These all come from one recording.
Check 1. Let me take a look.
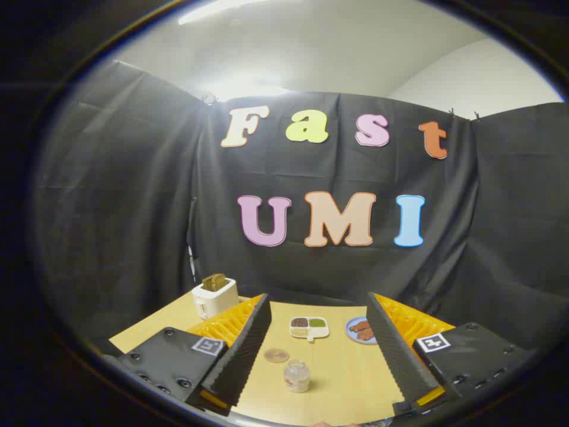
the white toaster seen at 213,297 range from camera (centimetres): 65
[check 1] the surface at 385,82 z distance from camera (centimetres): 167
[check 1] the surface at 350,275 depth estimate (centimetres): 91
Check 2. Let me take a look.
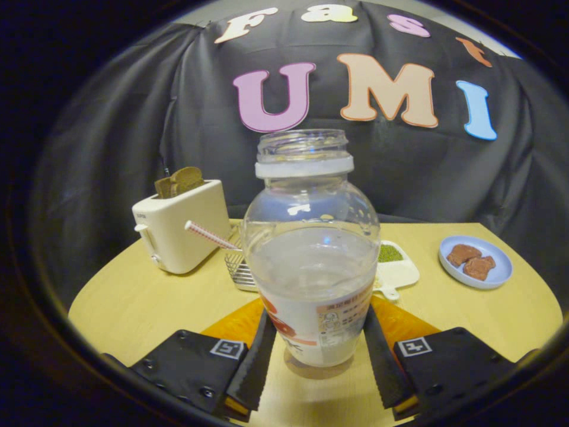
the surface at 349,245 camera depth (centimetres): 7
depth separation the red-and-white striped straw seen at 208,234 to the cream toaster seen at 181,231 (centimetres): 9
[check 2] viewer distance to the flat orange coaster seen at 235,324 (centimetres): 10
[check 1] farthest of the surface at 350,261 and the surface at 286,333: surface at 350,261
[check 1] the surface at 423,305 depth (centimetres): 74
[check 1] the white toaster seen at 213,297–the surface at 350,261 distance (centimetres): 67
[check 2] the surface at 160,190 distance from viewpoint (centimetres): 35
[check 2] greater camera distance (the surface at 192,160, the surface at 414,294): surface at 192,160
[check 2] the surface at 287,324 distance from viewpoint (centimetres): 9
